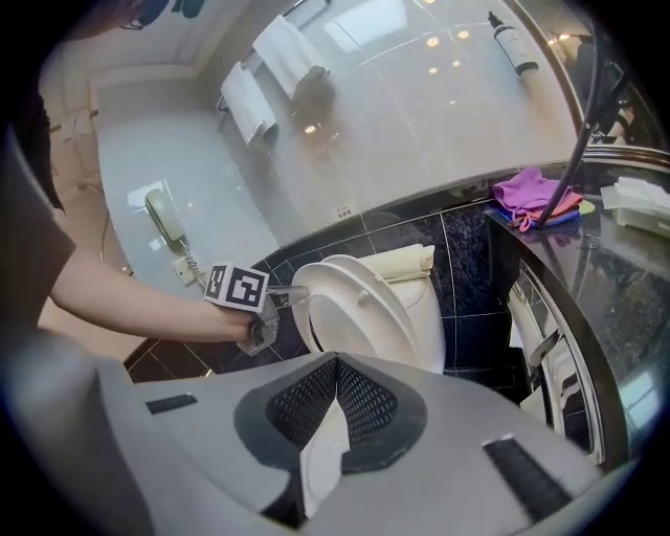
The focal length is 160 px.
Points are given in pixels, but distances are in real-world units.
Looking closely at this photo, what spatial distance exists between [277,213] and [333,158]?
1.133 ft

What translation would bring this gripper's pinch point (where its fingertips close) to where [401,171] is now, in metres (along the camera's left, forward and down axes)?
(-0.184, 0.260, -0.329)

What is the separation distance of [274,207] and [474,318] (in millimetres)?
935

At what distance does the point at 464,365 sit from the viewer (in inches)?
24.19

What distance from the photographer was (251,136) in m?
0.38

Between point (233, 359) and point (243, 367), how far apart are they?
0.182ft

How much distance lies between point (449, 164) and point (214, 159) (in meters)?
0.90

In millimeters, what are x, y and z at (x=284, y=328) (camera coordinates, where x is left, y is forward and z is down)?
(250, 722, 268)

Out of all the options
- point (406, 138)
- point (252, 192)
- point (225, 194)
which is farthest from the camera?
point (252, 192)

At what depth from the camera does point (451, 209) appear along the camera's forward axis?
14.02 inches

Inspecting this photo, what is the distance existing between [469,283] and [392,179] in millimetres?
411

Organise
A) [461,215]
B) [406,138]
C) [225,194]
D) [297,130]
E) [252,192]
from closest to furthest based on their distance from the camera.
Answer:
1. [406,138]
2. [461,215]
3. [297,130]
4. [225,194]
5. [252,192]

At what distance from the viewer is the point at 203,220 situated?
491mm

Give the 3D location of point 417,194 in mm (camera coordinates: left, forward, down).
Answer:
(-223, 379, -216)

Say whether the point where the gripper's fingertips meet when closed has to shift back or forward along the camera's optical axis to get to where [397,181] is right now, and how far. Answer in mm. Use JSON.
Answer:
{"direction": "forward", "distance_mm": 280}

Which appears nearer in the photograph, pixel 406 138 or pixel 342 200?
pixel 406 138

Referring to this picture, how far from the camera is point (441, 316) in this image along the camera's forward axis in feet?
1.76

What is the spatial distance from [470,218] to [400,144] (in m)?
0.27

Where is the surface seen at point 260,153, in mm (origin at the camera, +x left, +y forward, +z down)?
(307, 515, -486)

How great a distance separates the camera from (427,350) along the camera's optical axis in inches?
15.67

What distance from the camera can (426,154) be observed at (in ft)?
1.03

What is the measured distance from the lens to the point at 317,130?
38.9 cm

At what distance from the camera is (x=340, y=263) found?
1.302 feet

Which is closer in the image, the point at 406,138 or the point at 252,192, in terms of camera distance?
the point at 406,138

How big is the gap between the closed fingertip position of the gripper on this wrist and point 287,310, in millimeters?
699

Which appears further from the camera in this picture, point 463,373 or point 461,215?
point 463,373

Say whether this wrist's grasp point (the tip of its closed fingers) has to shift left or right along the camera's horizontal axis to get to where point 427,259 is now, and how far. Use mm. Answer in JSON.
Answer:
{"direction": "right", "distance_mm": 257}
